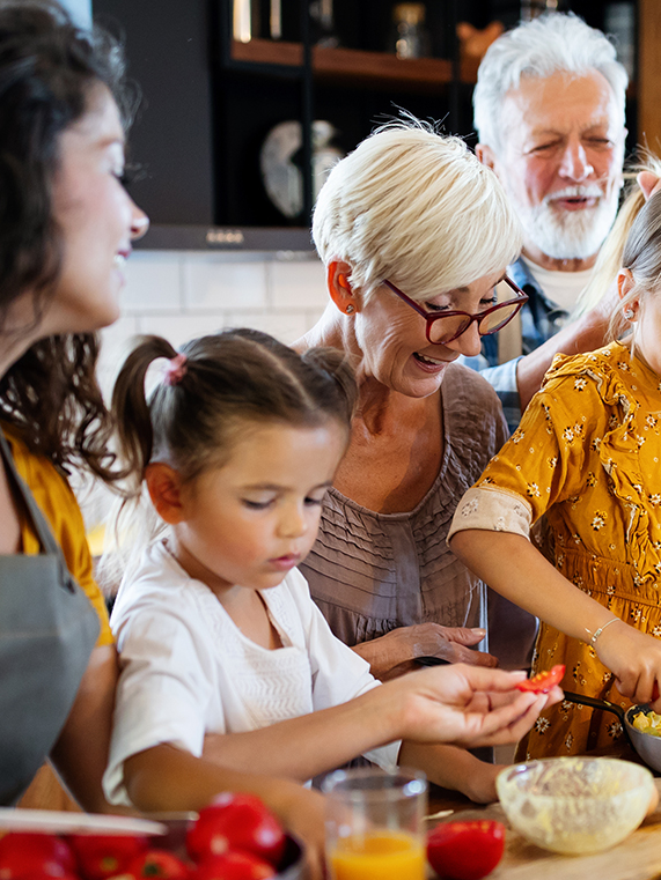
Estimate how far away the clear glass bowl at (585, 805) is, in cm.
122.1
